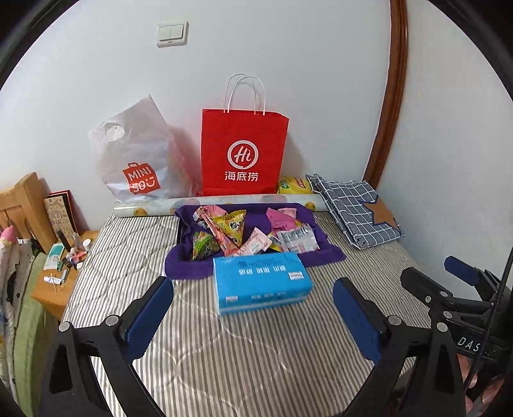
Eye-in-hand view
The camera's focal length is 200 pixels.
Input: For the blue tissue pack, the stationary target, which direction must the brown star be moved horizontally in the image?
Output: left
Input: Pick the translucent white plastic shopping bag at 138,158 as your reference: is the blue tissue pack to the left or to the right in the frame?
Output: right
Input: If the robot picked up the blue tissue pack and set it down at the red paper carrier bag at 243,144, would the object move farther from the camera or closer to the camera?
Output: farther
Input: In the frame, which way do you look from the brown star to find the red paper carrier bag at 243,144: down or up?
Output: up
